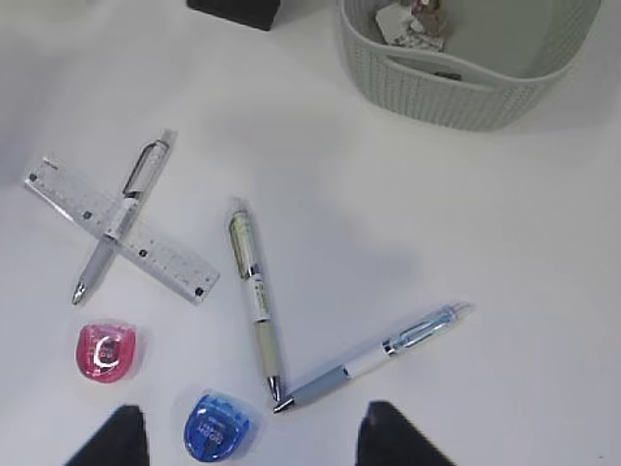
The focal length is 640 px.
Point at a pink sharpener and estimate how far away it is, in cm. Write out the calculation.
Position in the image: (106, 348)
Edge pixels: (100, 382), (110, 322)
Size in the image = √((110 − 100)² + (382 − 322)²) = 61 px
Actual size ≈ 4.3 cm
Distance = focal length × actual size ÷ size in the image = 640 × 4.3 ÷ 61 = 45.1 cm
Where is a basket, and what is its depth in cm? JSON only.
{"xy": [458, 96], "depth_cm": 40.9}
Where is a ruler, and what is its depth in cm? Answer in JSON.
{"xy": [164, 259], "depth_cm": 46.5}
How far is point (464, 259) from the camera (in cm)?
44.4
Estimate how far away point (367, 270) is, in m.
0.450
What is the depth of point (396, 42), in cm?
48.1
